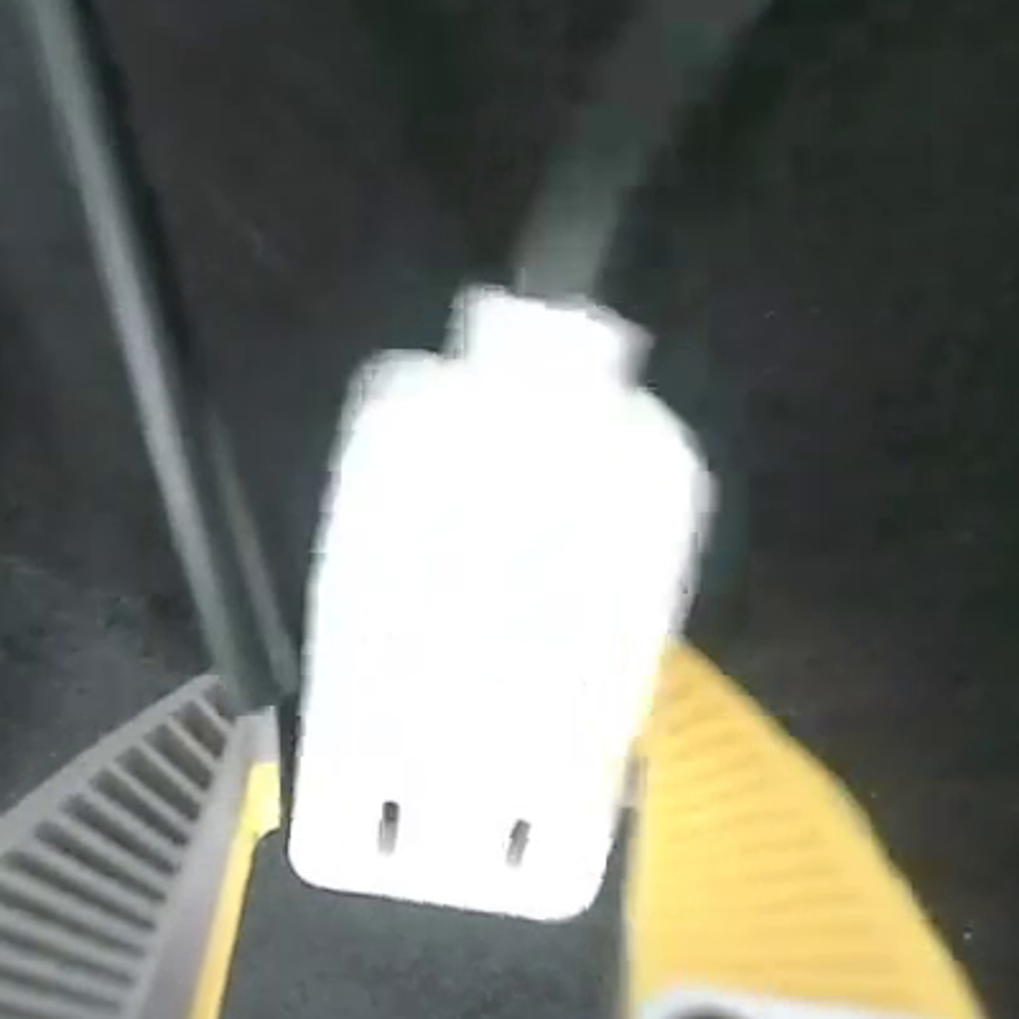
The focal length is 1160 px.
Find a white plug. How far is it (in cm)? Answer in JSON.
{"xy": [495, 592], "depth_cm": 9.1}
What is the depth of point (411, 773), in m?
0.100
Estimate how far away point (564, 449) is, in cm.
8.7
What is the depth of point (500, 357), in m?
0.091
